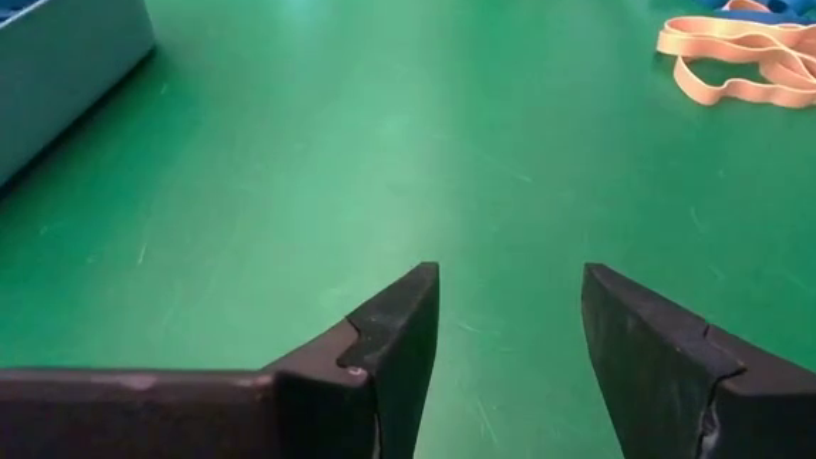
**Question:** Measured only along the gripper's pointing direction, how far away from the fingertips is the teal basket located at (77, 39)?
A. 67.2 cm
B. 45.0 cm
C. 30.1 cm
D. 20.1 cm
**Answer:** D

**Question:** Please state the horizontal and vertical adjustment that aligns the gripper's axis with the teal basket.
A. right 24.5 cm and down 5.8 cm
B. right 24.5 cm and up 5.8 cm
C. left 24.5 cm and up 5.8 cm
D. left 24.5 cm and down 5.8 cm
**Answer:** C

